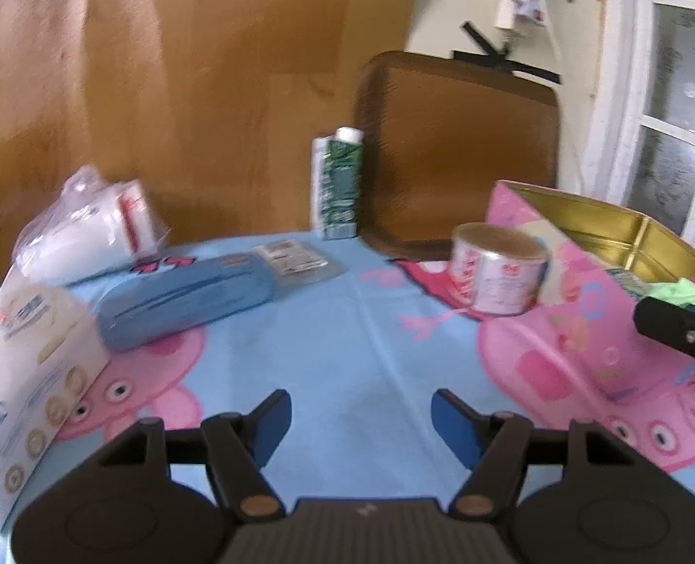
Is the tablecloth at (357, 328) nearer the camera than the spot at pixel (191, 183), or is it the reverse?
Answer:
tablecloth at (357, 328)
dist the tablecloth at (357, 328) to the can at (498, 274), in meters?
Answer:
0.117
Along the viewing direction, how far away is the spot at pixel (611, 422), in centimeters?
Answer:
17.4
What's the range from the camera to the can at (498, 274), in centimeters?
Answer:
26.7
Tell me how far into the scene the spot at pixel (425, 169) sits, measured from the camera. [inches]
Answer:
18.3
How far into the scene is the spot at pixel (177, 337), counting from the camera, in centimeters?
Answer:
23.7
